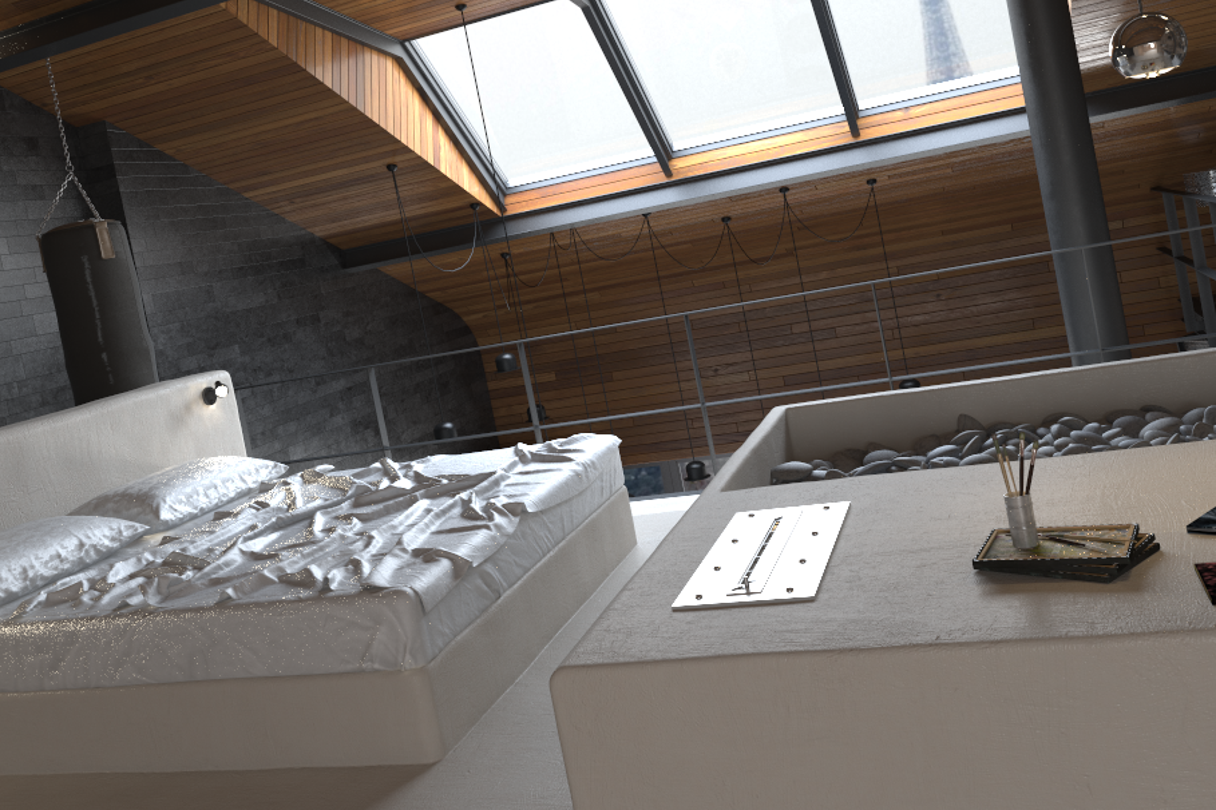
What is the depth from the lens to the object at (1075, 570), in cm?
232.3
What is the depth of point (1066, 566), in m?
2.32
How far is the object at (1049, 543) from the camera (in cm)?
231.9
